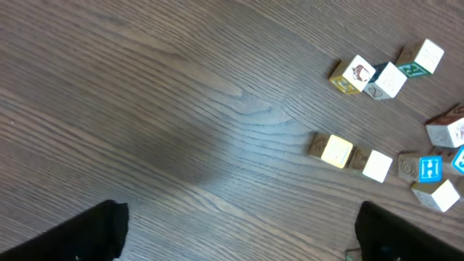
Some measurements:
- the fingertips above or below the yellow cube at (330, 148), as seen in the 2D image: below
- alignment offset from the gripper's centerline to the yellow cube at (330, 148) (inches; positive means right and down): [4.3, 2.4]
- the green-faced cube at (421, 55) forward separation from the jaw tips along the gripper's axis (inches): 8.4
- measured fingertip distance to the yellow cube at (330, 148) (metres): 0.198
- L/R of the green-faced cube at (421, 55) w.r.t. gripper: right
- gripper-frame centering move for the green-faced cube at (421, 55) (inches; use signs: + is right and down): [8.7, -1.2]
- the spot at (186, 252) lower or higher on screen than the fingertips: lower
